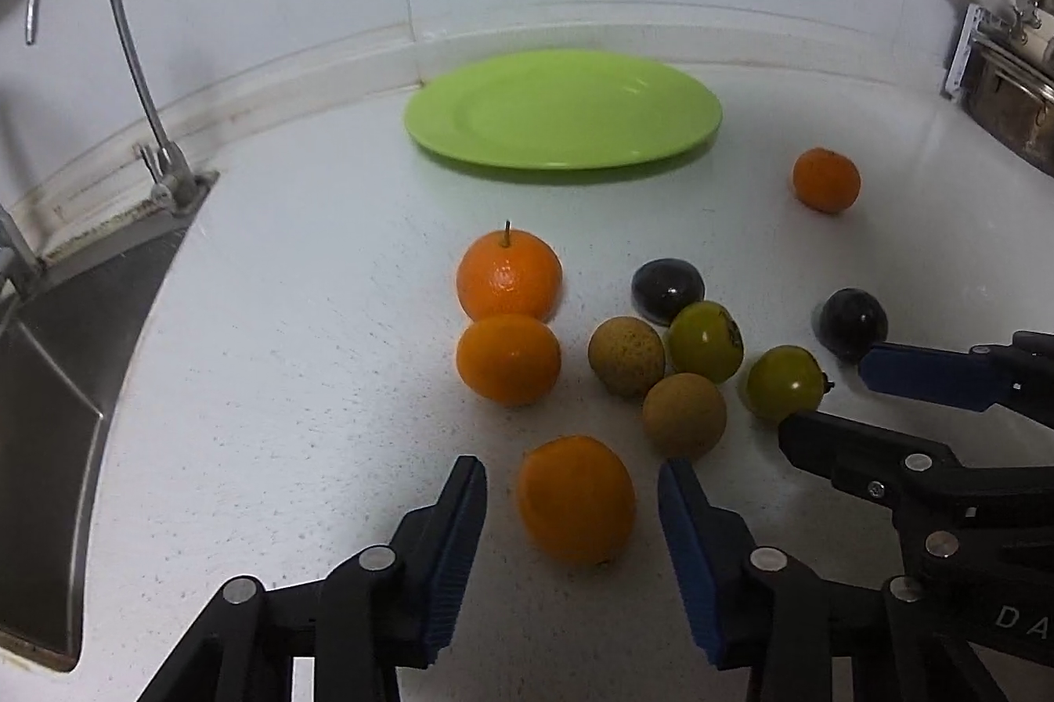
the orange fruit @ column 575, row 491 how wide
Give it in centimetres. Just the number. 3.1
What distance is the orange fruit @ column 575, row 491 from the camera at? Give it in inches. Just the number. 4.7
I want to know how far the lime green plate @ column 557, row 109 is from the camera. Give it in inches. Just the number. 12.2
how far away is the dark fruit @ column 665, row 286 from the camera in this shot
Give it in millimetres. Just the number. 173
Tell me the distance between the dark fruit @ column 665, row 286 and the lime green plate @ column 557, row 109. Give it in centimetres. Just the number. 20.5
